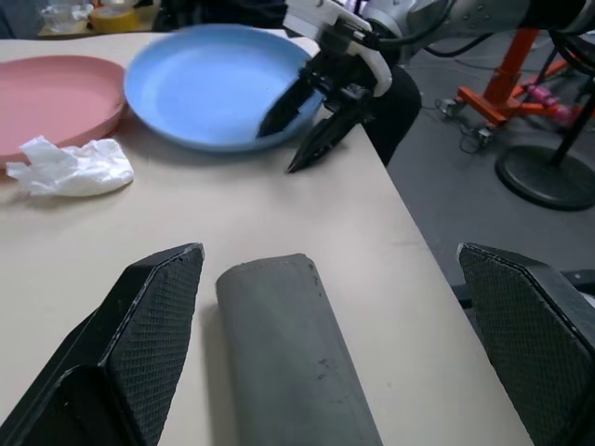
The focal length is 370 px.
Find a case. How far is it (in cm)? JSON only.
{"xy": [289, 353], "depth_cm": 16.7}
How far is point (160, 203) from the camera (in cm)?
27.9
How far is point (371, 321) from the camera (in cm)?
21.4
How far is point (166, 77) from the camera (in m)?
0.402
